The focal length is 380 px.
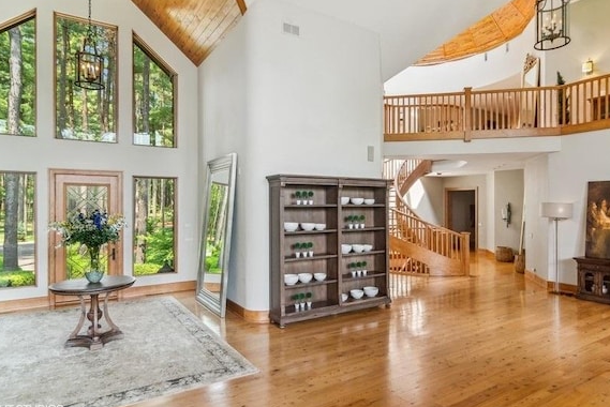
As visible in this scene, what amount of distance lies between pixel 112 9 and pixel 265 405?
6.81 m

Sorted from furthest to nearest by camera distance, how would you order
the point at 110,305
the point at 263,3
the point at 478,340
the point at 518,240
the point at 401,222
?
the point at 518,240
the point at 401,222
the point at 110,305
the point at 263,3
the point at 478,340

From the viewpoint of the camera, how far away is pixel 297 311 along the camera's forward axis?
5.00m

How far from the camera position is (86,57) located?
5.21 metres

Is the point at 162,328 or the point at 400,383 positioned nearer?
the point at 400,383

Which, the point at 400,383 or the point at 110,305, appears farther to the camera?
the point at 110,305

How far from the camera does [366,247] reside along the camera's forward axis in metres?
5.64

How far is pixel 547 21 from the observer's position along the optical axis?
553cm

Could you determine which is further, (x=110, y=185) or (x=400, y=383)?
(x=110, y=185)

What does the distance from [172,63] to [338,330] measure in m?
5.62

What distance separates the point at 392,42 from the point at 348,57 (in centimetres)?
106

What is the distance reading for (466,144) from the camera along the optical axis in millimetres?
7719

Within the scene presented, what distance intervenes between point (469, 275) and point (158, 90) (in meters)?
7.41

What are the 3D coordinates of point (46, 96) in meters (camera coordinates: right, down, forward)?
(-4.06, -1.68, 6.10)

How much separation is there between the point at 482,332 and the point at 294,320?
7.49ft

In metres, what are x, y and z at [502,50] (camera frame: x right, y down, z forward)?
(5.56, -4.31, 10.57)

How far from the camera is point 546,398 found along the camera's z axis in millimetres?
2997

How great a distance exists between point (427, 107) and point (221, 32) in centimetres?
453

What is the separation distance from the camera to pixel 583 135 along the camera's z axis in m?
6.64

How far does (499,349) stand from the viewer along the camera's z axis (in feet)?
13.2

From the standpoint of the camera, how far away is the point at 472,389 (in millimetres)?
3152

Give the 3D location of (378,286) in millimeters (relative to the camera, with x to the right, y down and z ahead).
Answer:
(1123, 1252, 5815)

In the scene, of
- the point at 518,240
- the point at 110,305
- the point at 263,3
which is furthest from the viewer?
the point at 518,240
